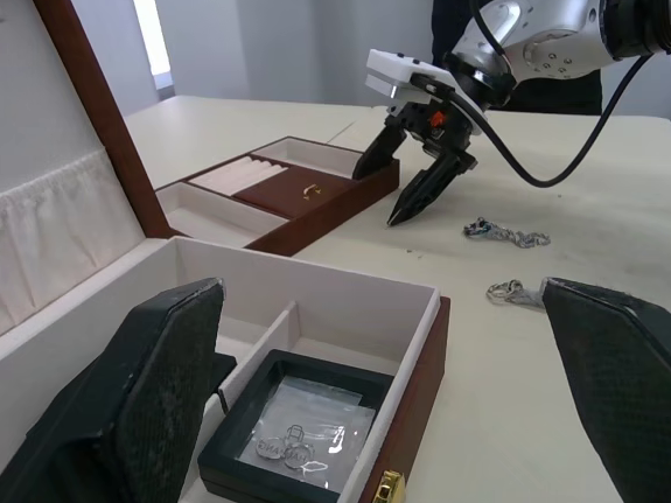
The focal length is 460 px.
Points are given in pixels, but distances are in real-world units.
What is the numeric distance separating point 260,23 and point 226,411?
2.977ft

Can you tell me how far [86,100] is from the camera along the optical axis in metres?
0.25

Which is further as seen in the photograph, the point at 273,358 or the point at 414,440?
the point at 273,358

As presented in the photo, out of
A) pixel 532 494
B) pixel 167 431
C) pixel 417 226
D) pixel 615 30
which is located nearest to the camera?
pixel 167 431

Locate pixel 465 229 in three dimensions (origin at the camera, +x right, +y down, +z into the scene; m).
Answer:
(0.103, -0.018, 0.366)

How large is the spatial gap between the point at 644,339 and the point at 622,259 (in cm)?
29.9

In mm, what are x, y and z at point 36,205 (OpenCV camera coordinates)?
(-148, -23, 229)

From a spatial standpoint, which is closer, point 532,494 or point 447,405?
point 532,494

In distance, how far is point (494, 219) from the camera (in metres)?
0.38

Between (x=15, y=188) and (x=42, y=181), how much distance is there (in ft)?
0.04

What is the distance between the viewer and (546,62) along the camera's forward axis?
345 millimetres

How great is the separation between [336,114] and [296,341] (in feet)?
1.65

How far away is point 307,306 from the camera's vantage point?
24.8 centimetres

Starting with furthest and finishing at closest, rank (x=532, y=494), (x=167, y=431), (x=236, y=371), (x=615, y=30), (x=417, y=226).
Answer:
(x=417, y=226) > (x=615, y=30) > (x=236, y=371) > (x=532, y=494) > (x=167, y=431)

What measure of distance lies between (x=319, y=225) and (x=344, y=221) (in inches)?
1.34

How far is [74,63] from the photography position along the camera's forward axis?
24.1cm

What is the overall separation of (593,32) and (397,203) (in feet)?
0.60

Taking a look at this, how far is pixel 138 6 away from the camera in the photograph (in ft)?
3.38

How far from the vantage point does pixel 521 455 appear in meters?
0.20

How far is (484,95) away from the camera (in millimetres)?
360

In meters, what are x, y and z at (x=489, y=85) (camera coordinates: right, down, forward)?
(0.120, -0.129, 0.355)

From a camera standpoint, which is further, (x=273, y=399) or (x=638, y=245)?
(x=638, y=245)

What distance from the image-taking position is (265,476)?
18.0 centimetres
